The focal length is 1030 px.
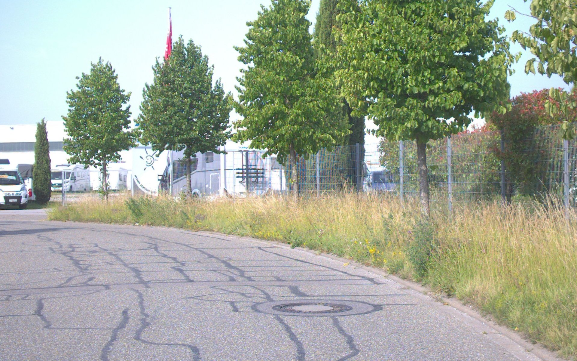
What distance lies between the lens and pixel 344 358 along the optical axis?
8260 mm

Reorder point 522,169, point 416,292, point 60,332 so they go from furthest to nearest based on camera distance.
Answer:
point 522,169
point 416,292
point 60,332

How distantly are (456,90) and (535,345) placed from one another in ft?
23.9

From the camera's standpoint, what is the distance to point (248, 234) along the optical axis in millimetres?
24125

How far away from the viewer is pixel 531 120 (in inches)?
745

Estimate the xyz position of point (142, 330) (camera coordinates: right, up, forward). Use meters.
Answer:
(-1.35, -1.43, 9.69)

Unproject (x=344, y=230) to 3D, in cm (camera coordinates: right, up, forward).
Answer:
(110, -101, 1945)

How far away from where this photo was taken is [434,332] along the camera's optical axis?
9.50 m

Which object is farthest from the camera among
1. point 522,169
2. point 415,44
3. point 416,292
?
point 522,169

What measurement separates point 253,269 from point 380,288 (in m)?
3.04

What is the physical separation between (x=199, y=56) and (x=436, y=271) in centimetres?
1969

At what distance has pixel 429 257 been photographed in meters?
12.8

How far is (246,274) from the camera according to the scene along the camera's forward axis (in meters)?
14.8

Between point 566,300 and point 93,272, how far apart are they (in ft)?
26.8

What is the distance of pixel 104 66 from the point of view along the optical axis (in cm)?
3756

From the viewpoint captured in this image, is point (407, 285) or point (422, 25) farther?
point (422, 25)

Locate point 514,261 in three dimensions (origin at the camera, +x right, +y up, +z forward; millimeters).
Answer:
(2467, -904, 11123)

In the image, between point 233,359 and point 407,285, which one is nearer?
point 233,359

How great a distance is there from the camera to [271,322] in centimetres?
1011

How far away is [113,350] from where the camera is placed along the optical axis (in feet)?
28.3

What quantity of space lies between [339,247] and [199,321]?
819 cm

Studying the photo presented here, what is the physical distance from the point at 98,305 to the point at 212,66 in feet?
66.3

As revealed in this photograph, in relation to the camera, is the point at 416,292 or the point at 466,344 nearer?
the point at 466,344
